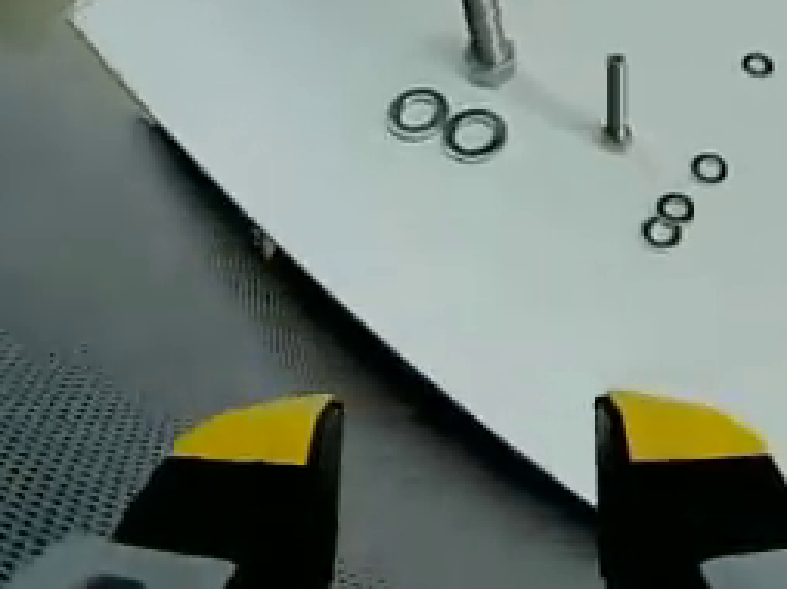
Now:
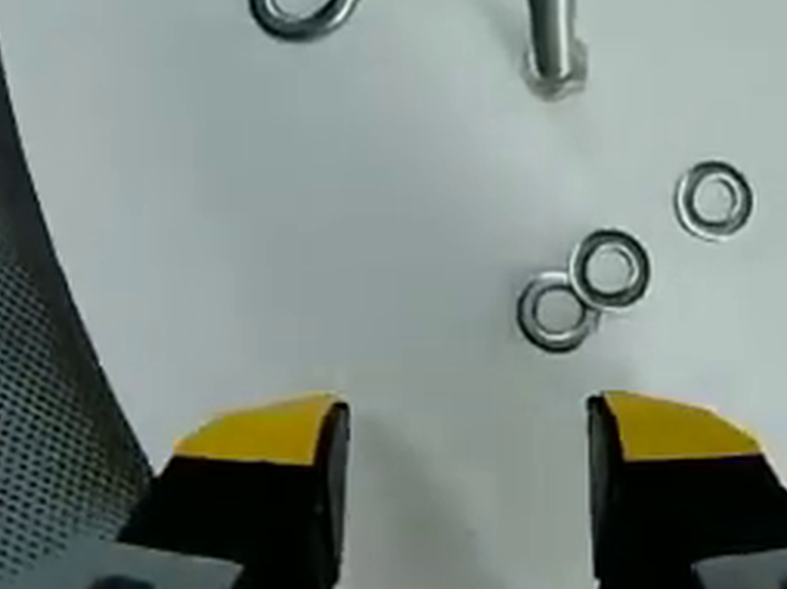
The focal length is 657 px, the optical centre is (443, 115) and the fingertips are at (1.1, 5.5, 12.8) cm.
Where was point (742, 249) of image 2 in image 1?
[732, 195]
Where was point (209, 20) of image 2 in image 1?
[417, 164]
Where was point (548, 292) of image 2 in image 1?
[649, 230]
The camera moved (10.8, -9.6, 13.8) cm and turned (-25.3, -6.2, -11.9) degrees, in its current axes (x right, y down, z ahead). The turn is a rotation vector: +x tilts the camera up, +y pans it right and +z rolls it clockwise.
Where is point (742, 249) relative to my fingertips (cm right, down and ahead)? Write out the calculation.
In image 1: (732, 195)
Lens distortion: significant, but it mostly cancels in the depth
With the camera's turn undone = (732, 195) rotated by (25.3, 6.2, 11.9) degrees = (837, -32)
Disparity in y = -32 - 249 = -281 px
Pixels from centre = -32 - 115 = -147 px
Depth = (focal length * move down - pixels from centre * move ahead) / disparity = (657 * (-9.6) - (-147) * 13.8) / (-281) = (-6307.2 - (-2028.6)) / (-281) = -4278.6 / (-281) = 15.2 cm
Right of the camera ≈ 7.6 cm
Down from the camera ≈ 3.4 cm
From the fingertips = (right, down, depth) - fingertips = (7.6, 3.4, 15.2) - (1.1, 5.5, 12.8) = (6.5, -2.1, 2.4) cm
Between the fingers? no
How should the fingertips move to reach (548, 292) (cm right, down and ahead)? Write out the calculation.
In image 1: (649, 230)
Lens distortion: small
With the camera's turn undone = (649, 230) rotated by (25.3, 6.2, 11.9) degrees = (734, -14)
Disparity in y = -14 - 292 = -306 px
Pixels from centre = -14 - 115 = -129 px
Depth = (focal length * move down - pixels from centre * move ahead) / disparity = (657 * (-9.6) - (-129) * 13.8) / (-306) = (-6307.2 - (-1780.2)) / (-306) = -4527 / (-306) = 14.8 cm
Right of the camera = (x - centre x) * depth / focal length = (548 - 443) * 14.8 / 657 = 2.4 cm
Down from the camera = (y - centre y) * depth / focal length = (292 - 115) * 14.8 / 657 = 4.0 cm
From the fingertips = (right, down, depth) - fingertips = (2.4, 4.0, 14.8) - (1.1, 5.5, 12.8) = (1.3, -1.5, 2.0) cm
Between the fingers? no
